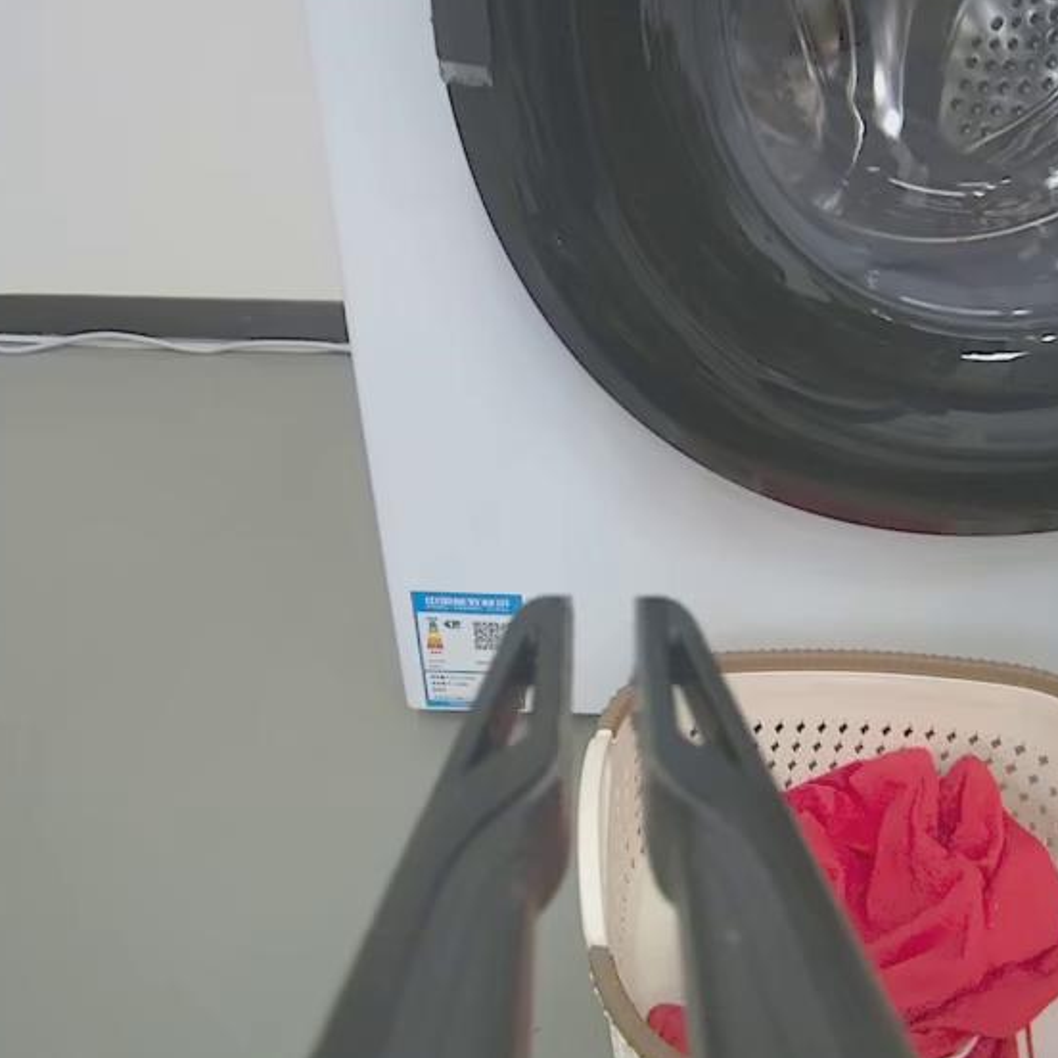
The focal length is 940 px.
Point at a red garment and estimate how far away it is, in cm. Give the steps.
Pixel: (938, 873)
Endpoints: (880, 758), (1022, 1027)
Apparent size = √((1022 − 880)² + (1027 − 758)²) = 304 px
Actual size ≈ 15.9 cm
Depth = focal length × actual size ÷ apparent size = 940 × 15.9 ÷ 304 = 49.2 cm
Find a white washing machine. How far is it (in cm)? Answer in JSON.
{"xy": [980, 196], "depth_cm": 44.9}
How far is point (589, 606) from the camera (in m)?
0.59
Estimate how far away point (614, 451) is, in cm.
51.5
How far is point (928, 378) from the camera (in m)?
0.46
